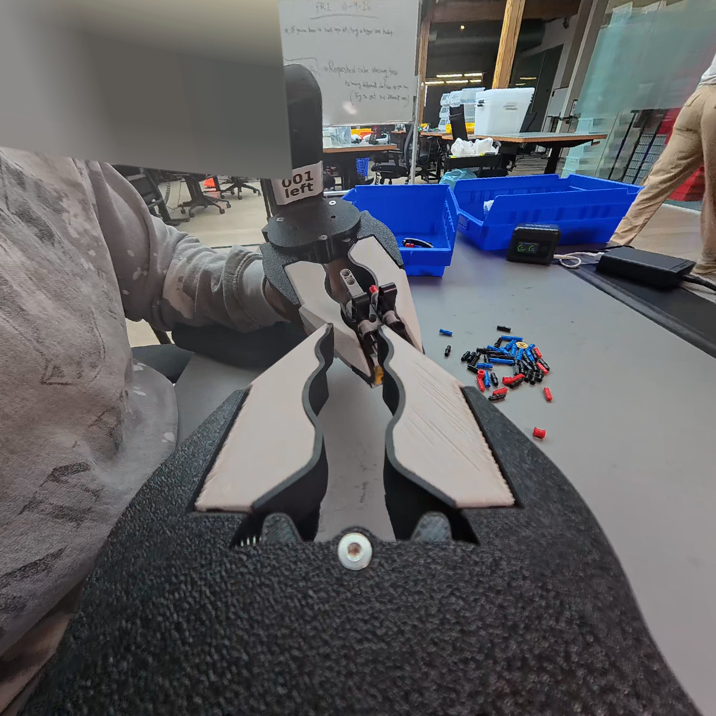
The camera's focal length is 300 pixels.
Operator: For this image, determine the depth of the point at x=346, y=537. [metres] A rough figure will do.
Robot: ~0.06 m.
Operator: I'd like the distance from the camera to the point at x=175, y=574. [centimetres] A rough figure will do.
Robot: ~5 cm.
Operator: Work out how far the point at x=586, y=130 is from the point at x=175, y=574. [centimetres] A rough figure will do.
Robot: ~681 cm.
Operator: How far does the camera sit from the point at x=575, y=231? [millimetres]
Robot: ~597 mm.
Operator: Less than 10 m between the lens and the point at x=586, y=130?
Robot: Yes.
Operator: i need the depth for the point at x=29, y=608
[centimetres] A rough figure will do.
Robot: ~14 cm.
